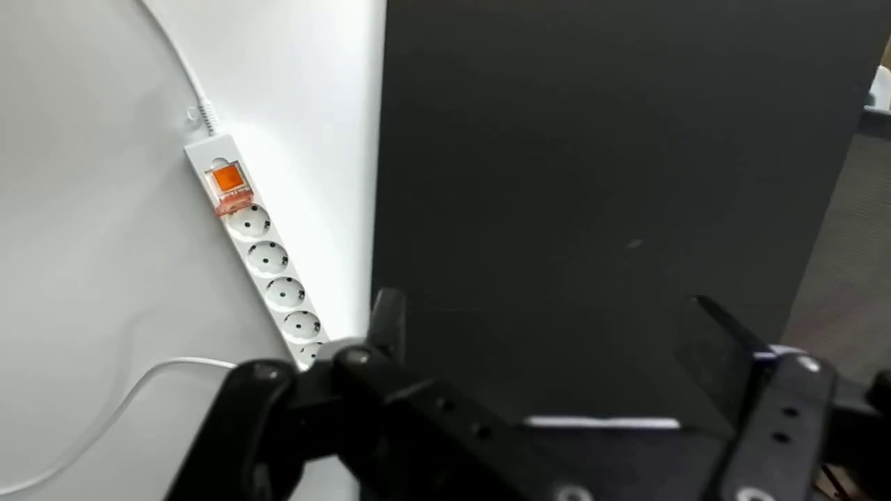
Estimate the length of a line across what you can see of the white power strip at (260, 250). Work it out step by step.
Physical size: about 4.2 cm
Opposite edges: (241, 260), (281, 240)
Apparent size = sqrt((281 - 241)^2 + (260 - 240)^2) = 45 px
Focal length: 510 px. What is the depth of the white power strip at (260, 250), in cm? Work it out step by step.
Distance = focal length * physical size / apparent size = 510 * 4.2 / 45 = 47.6 cm
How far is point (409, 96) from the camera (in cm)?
52.0
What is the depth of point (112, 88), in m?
0.460
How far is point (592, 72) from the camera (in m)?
0.548
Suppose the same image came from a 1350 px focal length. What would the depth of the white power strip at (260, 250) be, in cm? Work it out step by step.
Distance = focal length * physical size / apparent size = 1350 * 4.2 / 45 = 126.0 cm
